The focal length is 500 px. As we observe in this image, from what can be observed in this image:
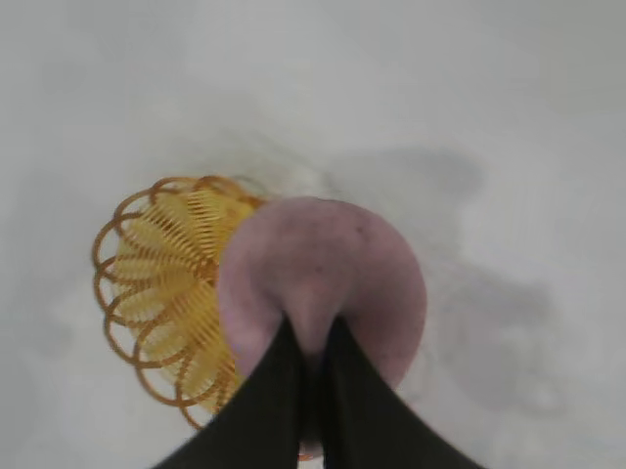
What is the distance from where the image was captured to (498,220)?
276 mm

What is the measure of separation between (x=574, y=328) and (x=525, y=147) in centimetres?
10.0

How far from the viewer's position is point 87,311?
342mm

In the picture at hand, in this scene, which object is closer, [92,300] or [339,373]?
[339,373]

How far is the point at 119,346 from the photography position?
13.19 inches

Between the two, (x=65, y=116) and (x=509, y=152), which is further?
(x=65, y=116)

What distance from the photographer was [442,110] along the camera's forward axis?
283mm

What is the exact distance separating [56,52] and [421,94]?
0.25 m

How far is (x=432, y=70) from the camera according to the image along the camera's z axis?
284mm

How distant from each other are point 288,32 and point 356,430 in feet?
0.90

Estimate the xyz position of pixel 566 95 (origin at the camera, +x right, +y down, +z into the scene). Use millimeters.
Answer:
(133, -68, 269)

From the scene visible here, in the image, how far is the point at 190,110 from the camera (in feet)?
1.07

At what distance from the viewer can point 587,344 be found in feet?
0.88

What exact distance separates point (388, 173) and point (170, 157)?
143mm

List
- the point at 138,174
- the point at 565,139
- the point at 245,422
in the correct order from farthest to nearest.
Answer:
the point at 138,174, the point at 565,139, the point at 245,422

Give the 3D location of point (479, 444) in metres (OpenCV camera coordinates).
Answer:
(0.090, 0.121, 0.278)

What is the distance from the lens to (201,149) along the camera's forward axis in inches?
12.68

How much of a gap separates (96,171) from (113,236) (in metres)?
0.05

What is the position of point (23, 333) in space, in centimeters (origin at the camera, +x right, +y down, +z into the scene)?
(-20.3, 7.7, 35.2)

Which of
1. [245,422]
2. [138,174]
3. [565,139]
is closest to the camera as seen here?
[245,422]

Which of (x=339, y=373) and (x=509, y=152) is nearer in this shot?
(x=339, y=373)

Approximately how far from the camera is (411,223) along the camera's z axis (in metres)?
0.29

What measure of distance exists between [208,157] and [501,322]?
200 millimetres
